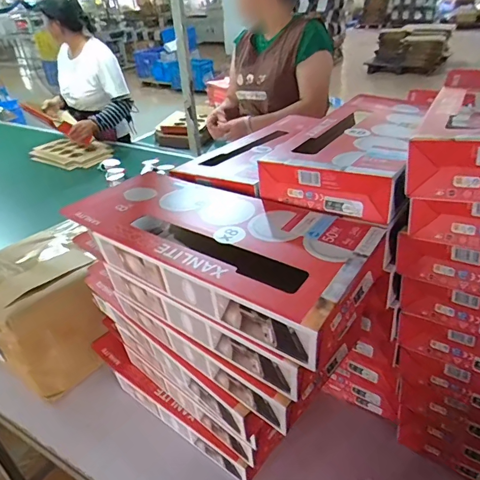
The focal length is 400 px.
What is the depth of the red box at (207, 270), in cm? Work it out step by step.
Edge pixels: (67, 208), (339, 346)
True span ≈ 40.9 cm
Span in the image = √((339 - 67)² + (346 - 208)²) = 305 px
Depth = focal length × true span / span in the image = 400 × 40.9 / 305 = 53.6 cm
